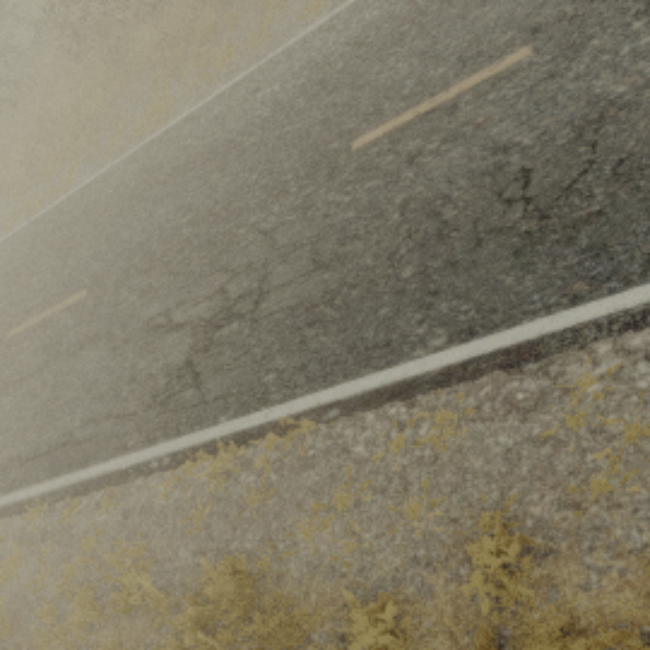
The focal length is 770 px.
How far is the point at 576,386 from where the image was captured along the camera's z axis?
683 cm

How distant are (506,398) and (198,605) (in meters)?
3.70

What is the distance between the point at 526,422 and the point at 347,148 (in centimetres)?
487

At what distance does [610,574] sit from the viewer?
574 cm

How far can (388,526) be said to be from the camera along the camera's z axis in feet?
23.1

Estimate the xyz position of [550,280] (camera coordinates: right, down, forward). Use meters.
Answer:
(1.96, -0.33, 7.43)

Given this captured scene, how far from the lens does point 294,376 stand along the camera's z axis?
8665mm

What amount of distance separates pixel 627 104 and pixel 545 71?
1.23 m

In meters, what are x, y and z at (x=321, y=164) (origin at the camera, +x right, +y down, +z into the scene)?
(-0.13, -1.99, 10.56)

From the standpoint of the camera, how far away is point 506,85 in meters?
9.24

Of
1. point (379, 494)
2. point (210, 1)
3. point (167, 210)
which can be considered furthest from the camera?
point (210, 1)

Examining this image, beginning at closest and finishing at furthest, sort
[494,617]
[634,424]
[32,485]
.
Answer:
[494,617], [634,424], [32,485]

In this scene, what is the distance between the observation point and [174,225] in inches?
477

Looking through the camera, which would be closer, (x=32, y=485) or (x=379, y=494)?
(x=379, y=494)

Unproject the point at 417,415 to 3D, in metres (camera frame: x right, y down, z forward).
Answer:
(0.85, 0.91, 7.58)

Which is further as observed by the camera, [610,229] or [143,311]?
[143,311]

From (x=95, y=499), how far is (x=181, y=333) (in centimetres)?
253

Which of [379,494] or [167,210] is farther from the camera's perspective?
[167,210]

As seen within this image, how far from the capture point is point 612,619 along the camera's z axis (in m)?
5.54

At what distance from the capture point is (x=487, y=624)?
5.98 metres

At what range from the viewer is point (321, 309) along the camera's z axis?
8994mm

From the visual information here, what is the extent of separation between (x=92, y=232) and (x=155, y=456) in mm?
5991

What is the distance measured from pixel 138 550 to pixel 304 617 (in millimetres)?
3007
